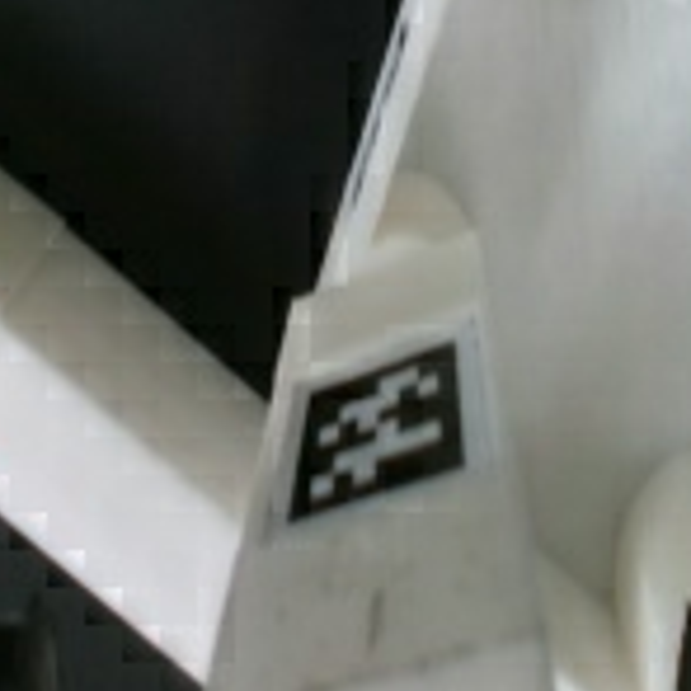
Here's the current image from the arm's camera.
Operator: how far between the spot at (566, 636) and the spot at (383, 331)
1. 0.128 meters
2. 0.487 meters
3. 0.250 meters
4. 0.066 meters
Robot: 4
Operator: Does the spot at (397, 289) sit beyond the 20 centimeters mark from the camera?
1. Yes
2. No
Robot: 2
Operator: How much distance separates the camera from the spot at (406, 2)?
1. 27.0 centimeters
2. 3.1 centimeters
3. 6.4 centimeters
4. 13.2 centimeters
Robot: 4
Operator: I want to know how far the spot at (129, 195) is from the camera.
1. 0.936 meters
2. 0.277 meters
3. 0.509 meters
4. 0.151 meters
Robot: 4
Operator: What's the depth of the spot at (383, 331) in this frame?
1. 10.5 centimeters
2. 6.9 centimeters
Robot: 1
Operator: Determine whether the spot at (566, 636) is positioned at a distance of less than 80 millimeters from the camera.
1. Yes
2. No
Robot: 2
